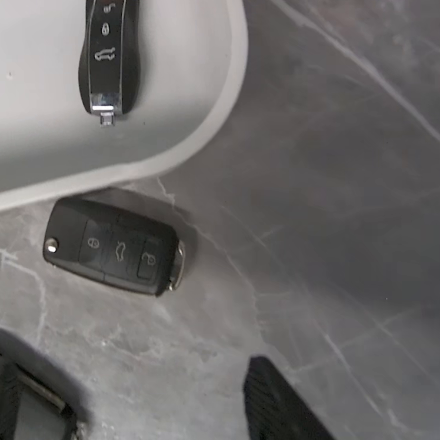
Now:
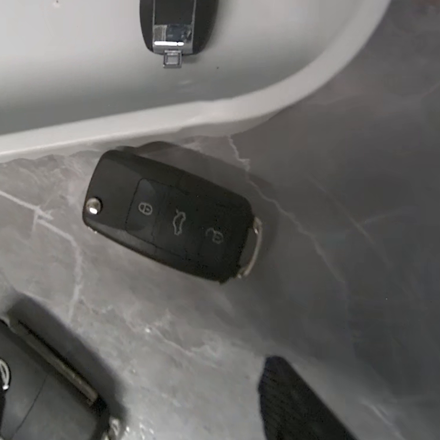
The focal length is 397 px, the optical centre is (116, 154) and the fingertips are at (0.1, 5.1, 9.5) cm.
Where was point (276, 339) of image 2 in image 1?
[204, 336]
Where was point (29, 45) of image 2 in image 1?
out of view
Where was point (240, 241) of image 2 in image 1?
[169, 261]
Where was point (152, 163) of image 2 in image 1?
[96, 205]
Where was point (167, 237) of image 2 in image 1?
[112, 264]
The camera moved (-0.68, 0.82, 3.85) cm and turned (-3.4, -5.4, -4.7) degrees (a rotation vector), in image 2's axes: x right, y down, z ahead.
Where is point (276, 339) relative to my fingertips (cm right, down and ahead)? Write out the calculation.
Match in image 1: (204, 336)
Lens distortion: small
Corrected for the turn = (204, 336) rotated by (3.4, 5.4, 4.7) degrees = (227, 320)
Parallax in x = 227 − 276 = -49 px
Pixels from centre = 227 − 116 = 111 px
Depth = (focal length × move right − pixels from centre × move ahead) / parallax = (397 × (-0.68) − 111 × 3.85) / (-49) = (-269.96 − 427.35) / (-49) = -697.31 / (-49) = 14.2 cm
Right of the camera ≈ 5.7 cm
Down from the camera ≈ 6.2 cm
Offset = (right, down, depth) − fingertips = (5.7, 6.2, 14.2) − (0.1, 5.1, 9.5) = (5.6, 1.1, 4.7) cm
Would the fingertips close on that exact spot? no
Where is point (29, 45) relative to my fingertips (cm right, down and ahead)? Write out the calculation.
Match in image 1: out of view, so can't triangulate
Depth by eye ≈ 19.2 cm
Right of the camera ≈ -4.2 cm
Down from the camera ≈ -5.0 cm
Offset = (right, down, depth) − fingertips = (-4.2, -5.0, 19.2) − (0.1, 5.1, 9.5) = (-4.3, -10.1, 9.7) cm
Would the fingertips close on that exact spot? no
